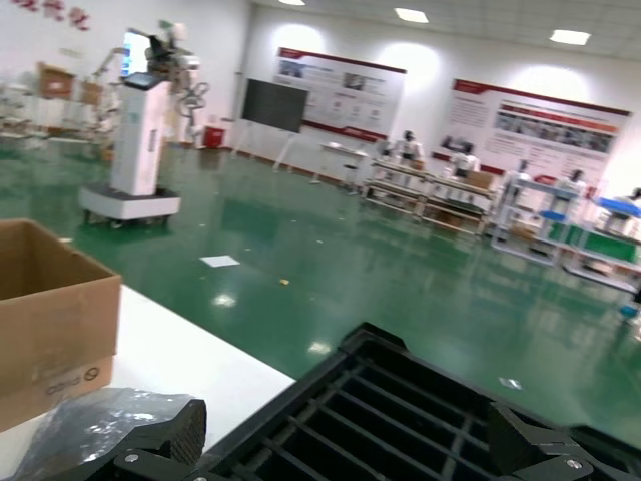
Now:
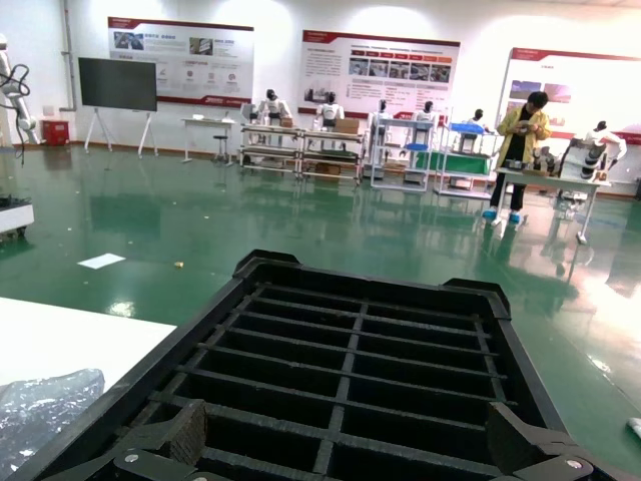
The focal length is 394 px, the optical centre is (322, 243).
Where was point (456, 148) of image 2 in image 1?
[600, 226]
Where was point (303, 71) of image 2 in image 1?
[446, 118]
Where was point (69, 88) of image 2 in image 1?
[233, 102]
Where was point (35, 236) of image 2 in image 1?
[175, 225]
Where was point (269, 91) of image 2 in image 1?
[408, 132]
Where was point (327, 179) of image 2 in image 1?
[445, 229]
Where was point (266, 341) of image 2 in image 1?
[356, 435]
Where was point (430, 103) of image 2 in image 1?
[579, 172]
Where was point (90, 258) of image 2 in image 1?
[211, 255]
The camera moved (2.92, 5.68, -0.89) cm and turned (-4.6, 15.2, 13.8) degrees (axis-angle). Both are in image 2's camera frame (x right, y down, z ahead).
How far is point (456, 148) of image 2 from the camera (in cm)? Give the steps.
Match in image 1: (600, 226)
Lens distortion: small
With the camera's turn undone = (600, 226) rotated by (4.6, -15.2, -13.8) degrees = (455, 152)
Disparity in y = 152 - 148 = 4 px, too small to triangulate
Depth by eye ≈ 614.6 cm
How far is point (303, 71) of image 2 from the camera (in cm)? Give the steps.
Match in image 1: (446, 118)
Lens distortion: small
With the camera's turn undone = (446, 118) rotated by (4.6, -15.2, -13.8) degrees = (304, 74)
Disparity in y = 74 - 71 = 3 px, too small to triangulate
Depth by eye ≈ 646.8 cm
